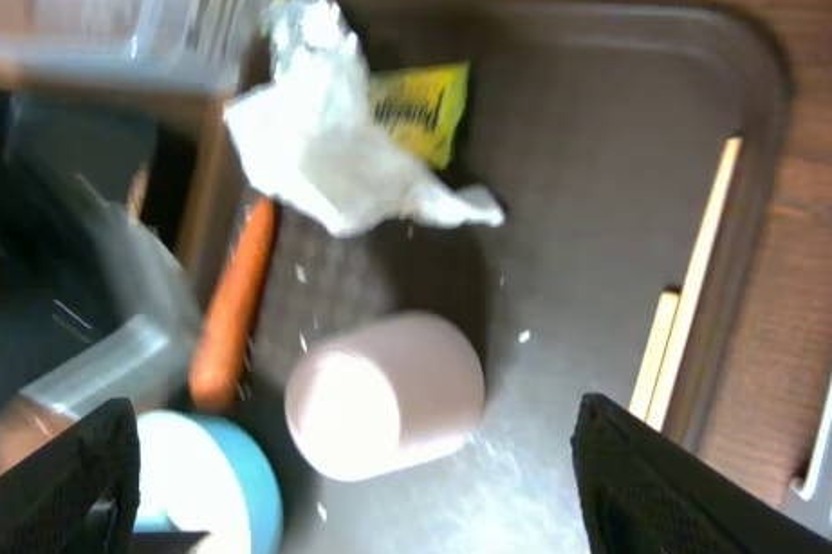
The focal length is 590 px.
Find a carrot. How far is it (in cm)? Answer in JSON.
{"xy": [219, 358], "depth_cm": 35.8}
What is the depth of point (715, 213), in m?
0.253
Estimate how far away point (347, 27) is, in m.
0.351
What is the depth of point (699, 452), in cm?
25.1
